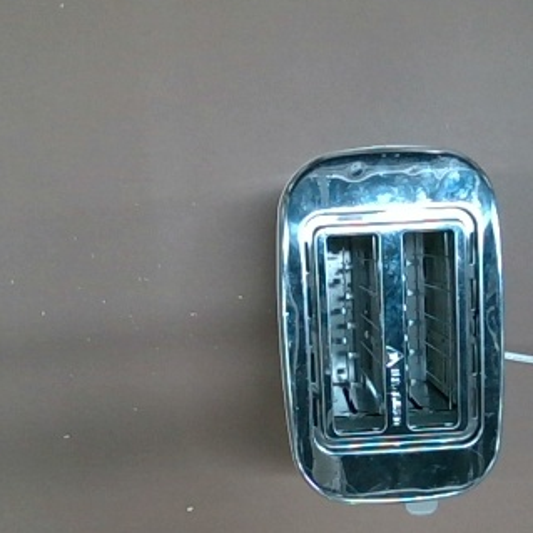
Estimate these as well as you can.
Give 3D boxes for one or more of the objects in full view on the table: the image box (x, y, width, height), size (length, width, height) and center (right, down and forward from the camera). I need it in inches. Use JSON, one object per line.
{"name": "silver toaster", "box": [277, 147, 228, 356], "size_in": [9.6, 5.9, 7.2], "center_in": [3.5, 1.6, 20.9]}

